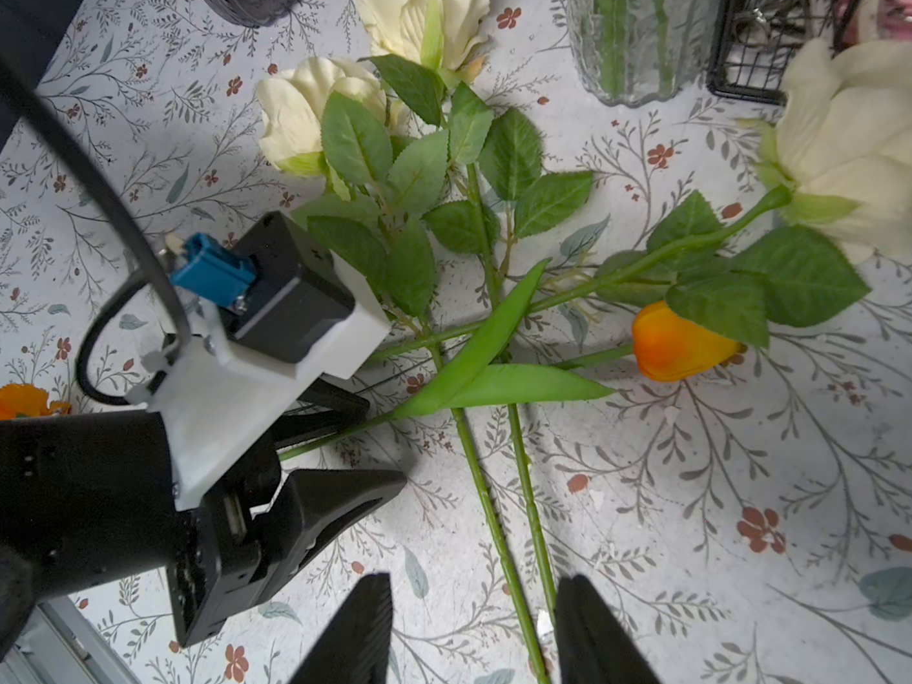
Which way should the wrist camera pan, left or right, to bring the green stem located at (777, 197) to the middle of the image?
right
Tapping the orange bud located at (679, 347) on its right edge sends it which way, away from the centre or toward the centre of the image?
toward the centre
If an object sitting exactly at the photo's centre swapped places with the green stem located at (777, 197), which way would the green stem located at (777, 197) move, left or right?
left
